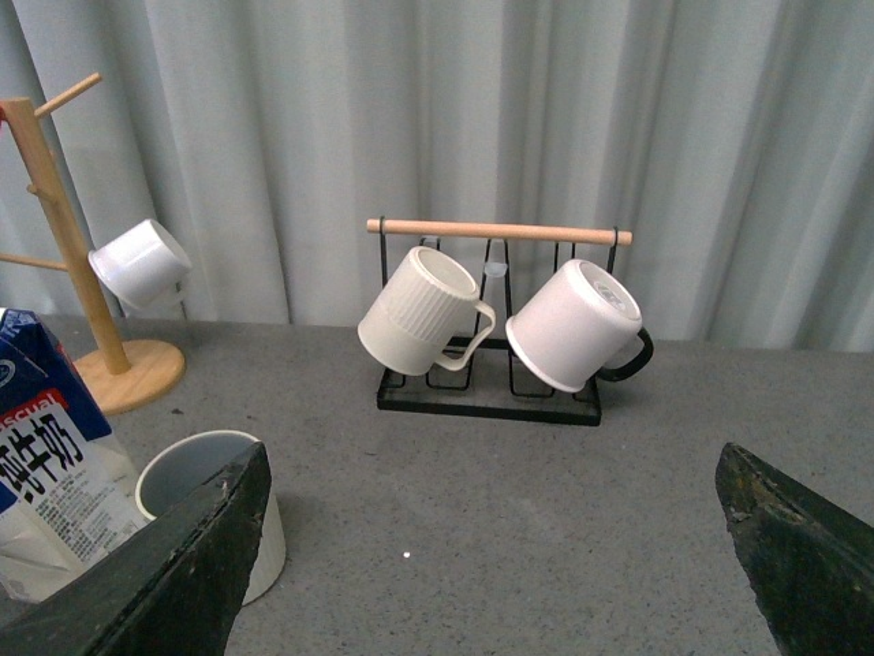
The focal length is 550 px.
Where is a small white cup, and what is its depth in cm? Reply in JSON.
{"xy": [139, 263], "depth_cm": 52.7}
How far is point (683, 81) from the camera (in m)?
0.562
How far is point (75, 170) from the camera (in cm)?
59.9
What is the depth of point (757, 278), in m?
0.659
